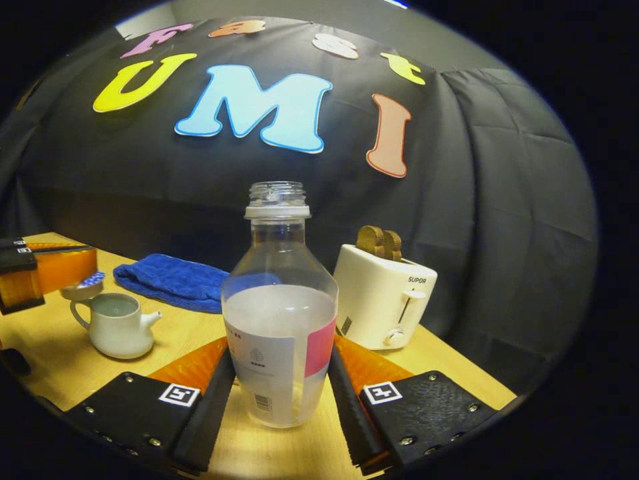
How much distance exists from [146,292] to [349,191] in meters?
0.488

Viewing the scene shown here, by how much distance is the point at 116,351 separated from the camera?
4.26 inches

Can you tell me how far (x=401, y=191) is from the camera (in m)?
0.544

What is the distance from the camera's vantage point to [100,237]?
12.95 inches

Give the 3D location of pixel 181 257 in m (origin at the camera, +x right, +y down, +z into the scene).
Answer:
(-0.306, 0.044, 0.402)

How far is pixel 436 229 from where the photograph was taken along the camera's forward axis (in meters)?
0.577

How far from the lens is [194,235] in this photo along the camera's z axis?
1.316 ft

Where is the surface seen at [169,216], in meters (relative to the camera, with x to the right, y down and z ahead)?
(-0.323, -0.062, 0.377)

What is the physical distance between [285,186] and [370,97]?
2.099 ft

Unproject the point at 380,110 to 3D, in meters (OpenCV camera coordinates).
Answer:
(0.204, -0.432, 0.509)

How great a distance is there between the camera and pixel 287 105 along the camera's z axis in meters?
0.415

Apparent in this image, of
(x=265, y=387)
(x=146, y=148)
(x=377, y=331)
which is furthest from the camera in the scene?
(x=146, y=148)

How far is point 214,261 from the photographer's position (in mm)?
424

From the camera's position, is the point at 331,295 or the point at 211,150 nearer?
the point at 331,295

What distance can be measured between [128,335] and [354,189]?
0.523 meters

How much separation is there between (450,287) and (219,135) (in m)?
0.794

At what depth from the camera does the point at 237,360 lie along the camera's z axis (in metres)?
0.088

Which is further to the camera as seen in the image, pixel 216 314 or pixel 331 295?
pixel 216 314

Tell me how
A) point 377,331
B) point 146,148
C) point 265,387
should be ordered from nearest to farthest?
point 265,387, point 377,331, point 146,148

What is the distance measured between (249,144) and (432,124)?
63.0 cm

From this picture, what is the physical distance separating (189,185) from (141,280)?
24.5 centimetres

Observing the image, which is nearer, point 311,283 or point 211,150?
point 311,283
